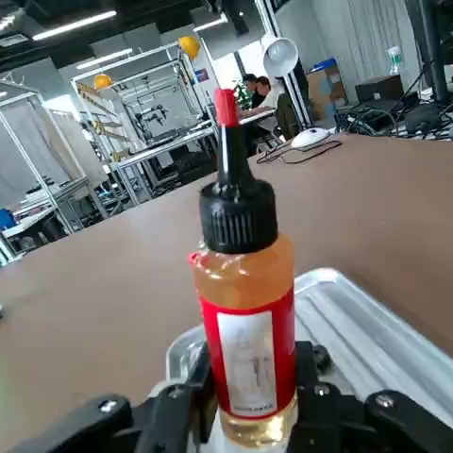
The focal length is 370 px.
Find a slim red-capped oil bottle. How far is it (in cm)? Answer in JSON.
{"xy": [244, 264], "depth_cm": 10.4}
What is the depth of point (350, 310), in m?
0.34
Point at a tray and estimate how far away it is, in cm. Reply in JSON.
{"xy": [377, 351], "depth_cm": 28.4}
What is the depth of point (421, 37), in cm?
104.9
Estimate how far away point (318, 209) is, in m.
0.63
